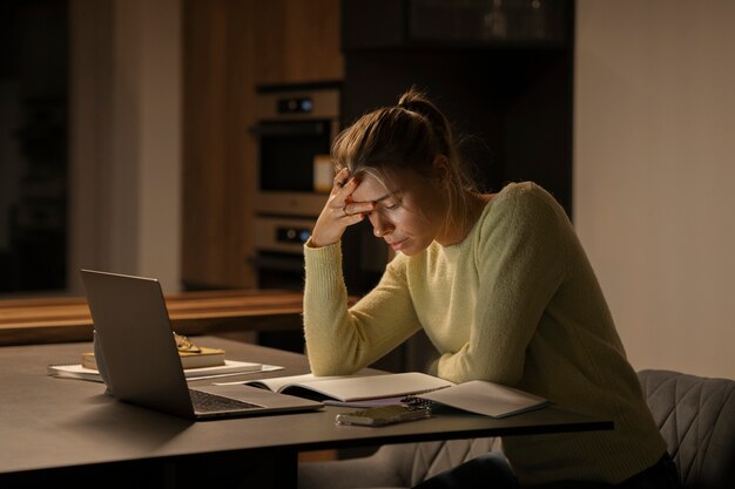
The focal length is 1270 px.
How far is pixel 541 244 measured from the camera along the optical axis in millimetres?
2154

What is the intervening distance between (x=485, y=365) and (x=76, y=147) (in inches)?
183

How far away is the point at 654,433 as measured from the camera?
2.15 meters

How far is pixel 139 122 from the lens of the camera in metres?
5.98

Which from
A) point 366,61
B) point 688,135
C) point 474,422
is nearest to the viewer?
point 474,422

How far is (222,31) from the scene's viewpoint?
5602mm

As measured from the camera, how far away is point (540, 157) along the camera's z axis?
15.5 ft

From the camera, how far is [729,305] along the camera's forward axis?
3826 millimetres

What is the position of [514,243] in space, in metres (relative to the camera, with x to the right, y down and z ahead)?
(0.25, 0.00, 2.15)

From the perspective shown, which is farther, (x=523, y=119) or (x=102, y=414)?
(x=523, y=119)

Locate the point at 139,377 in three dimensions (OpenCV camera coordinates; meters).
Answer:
(-0.37, 0.21, 2.03)

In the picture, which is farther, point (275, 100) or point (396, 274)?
point (275, 100)

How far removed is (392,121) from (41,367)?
34.2 inches

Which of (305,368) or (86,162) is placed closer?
(305,368)

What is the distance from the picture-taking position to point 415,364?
13.3ft

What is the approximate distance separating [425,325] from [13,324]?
1040mm

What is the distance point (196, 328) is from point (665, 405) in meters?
1.25

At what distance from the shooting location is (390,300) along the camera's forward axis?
2537mm

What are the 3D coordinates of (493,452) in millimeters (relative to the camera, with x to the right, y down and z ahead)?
(238, 393, 2391)

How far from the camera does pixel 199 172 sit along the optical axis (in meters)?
5.80

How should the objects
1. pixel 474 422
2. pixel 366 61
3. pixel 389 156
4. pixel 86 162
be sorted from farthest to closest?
pixel 86 162
pixel 366 61
pixel 389 156
pixel 474 422

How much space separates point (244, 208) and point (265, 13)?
33.1 inches

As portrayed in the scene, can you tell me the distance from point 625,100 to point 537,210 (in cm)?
219
